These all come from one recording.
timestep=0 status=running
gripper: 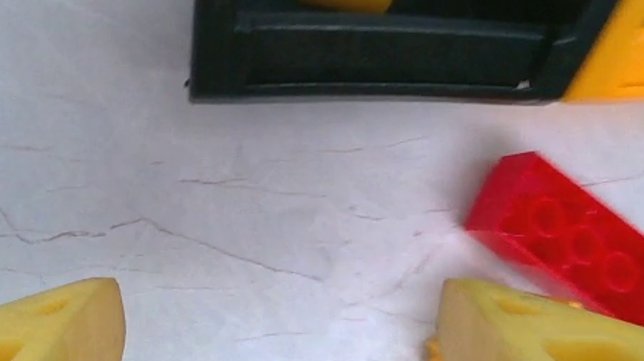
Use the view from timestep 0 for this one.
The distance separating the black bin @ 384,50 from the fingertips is 3.4 inches.
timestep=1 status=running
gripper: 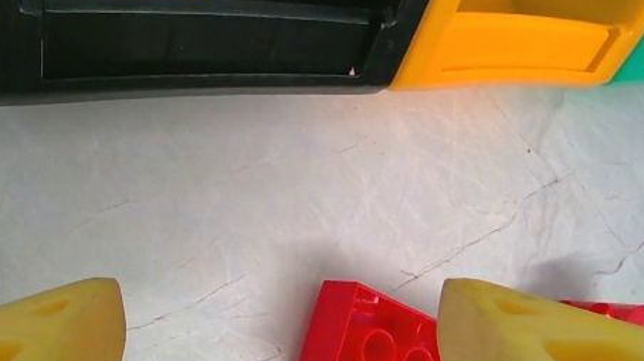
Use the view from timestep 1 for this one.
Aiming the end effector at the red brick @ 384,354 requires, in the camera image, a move down.
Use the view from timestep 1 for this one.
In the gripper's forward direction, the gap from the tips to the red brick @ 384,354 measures 1.9 inches.
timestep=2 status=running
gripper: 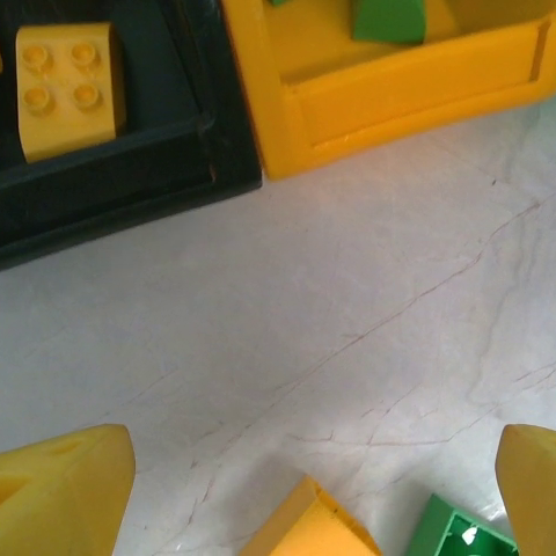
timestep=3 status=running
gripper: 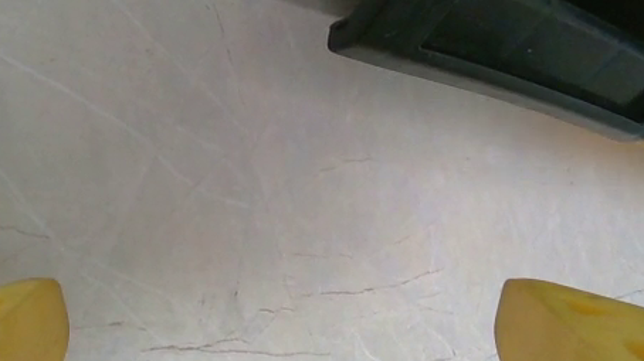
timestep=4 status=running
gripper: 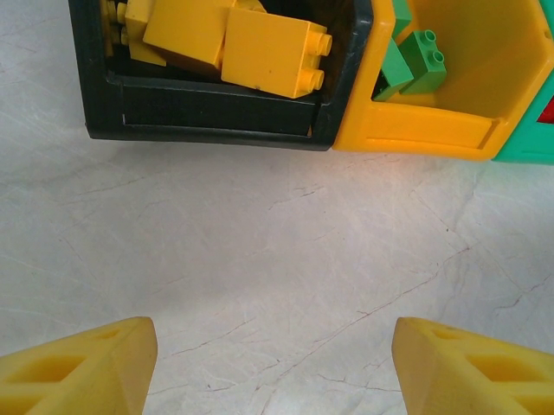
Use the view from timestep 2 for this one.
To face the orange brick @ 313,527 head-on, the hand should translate 0.0 inches to the left and 2.0 inches down.
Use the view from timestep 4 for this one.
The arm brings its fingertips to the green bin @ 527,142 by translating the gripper 6.5 inches to the right, 0.6 inches up and 5.8 inches forward.
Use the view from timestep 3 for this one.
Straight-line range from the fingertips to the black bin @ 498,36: 3.0 inches.
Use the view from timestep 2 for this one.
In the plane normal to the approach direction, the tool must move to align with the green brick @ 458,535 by 1.9 inches to the right and 2.7 inches down.
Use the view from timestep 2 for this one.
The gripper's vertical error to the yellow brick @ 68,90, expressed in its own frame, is 2.5 inches up.
